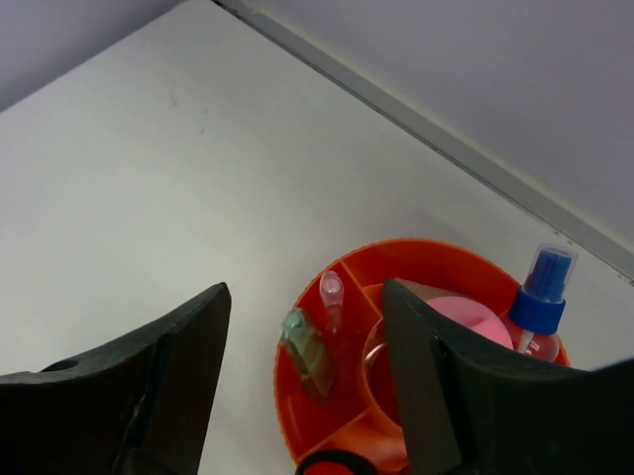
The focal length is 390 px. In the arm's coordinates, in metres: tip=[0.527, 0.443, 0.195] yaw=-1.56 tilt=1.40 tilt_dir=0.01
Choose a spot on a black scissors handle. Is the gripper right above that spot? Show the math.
Black scissors handle: pixel (339, 459)
Spot straight below the gripper: (310, 332)
Error right in the picture ~ 0.012 m
Error up in the picture ~ -0.055 m
Picture right, in the arm's axes = (cos(yaw), sin(yaw)) = (cos(-1.56), sin(-1.56)) = (0.011, -1.000)
Picture up, in the arm's axes = (-sin(yaw), cos(yaw)) = (1.000, 0.011)
Move = error right * picture right + error up * picture up = 0.012 * (0.011, -1.000) + (-0.055) * (1.000, 0.011) = (-0.055, -0.013) m
New position = tip + move = (0.527, 0.443) + (-0.055, -0.013) = (0.472, 0.430) m
Distance to move = sqrt((-0.055)**2 + (-0.013)**2) = 0.057 m
Lined up (within 0.02 m)? 0.057 >= 0.02, so no
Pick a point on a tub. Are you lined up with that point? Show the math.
Tub: pixel (437, 251)
Spot straight below the gripper: (310, 332)
Error right in the picture ~ 0.073 m
Error up in the picture ~ 0.049 m
Picture right, in the arm's axes = (cos(yaw), sin(yaw)) = (cos(-1.56), sin(-1.56)) = (0.011, -1.000)
Picture up, in the arm's axes = (-sin(yaw), cos(yaw)) = (1.000, 0.011)
Move = error right * picture right + error up * picture up = 0.073 * (0.011, -1.000) + 0.049 * (1.000, 0.011) = (0.050, -0.072) m
New position = tip + move = (0.527, 0.443) + (0.050, -0.072) = (0.577, 0.371) m
Distance to move = sqrt(0.050**2 + (-0.072)**2) = 0.088 m
Lined up (within 0.02 m)? 0.088 >= 0.02, so no
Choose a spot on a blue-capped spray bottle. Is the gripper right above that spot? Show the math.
Blue-capped spray bottle: pixel (539, 302)
Spot straight below the gripper: (310, 332)
Error right in the picture ~ 0.107 m
Error up in the picture ~ 0.007 m
Picture right, in the arm's axes = (cos(yaw), sin(yaw)) = (cos(-1.56), sin(-1.56)) = (0.011, -1.000)
Picture up, in the arm's axes = (-sin(yaw), cos(yaw)) = (1.000, 0.011)
Move = error right * picture right + error up * picture up = 0.107 * (0.011, -1.000) + 0.007 * (1.000, 0.011) = (0.008, -0.107) m
New position = tip + move = (0.527, 0.443) + (0.008, -0.107) = (0.535, 0.336) m
Distance to move = sqrt(0.008**2 + (-0.107)**2) = 0.107 m
Lined up (within 0.02 m)? 0.107 >= 0.02, so no
